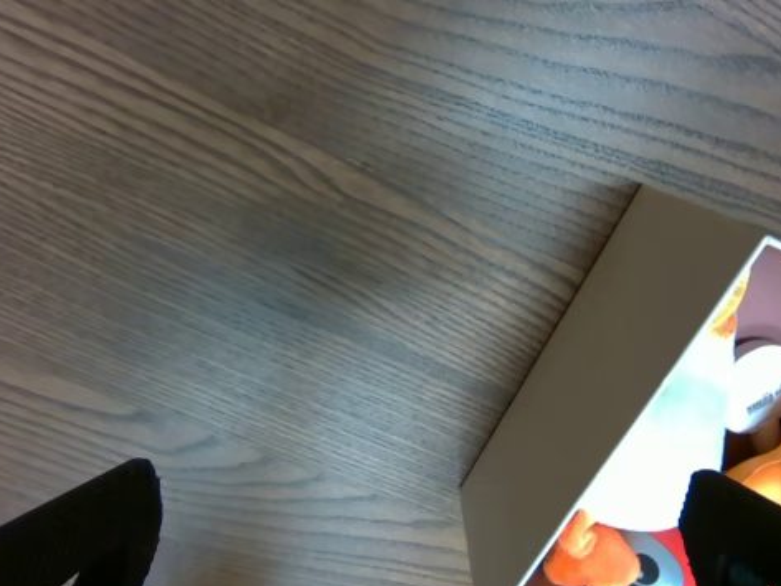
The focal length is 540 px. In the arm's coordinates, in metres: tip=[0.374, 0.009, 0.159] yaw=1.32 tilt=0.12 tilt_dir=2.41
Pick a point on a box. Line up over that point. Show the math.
Box: pixel (677, 256)
Going straight down, the gripper lands at: (404, 248)
Offset right in the image: about 0.099 m
Offset up in the image: about 0.012 m
Image right, in the arm's axes = (cos(yaw), sin(yaw)) = (cos(1.32), sin(1.32)) = (0.248, 0.969)
Image up, in the arm's axes = (-sin(yaw), cos(yaw)) = (-0.969, 0.248)
Move = offset right * image right + offset up * image up = 0.099 * (0.248, 0.969) + 0.012 * (-0.969, 0.248) = (0.013, 0.099) m
Goal = tip + move = (0.374, 0.009) + (0.013, 0.099) = (0.387, 0.108) m
Length of the move = sqrt(0.013^2 + 0.099^2) = 0.100 m
Already lined up (within 0.02 m)? 0.100 >= 0.02, so no
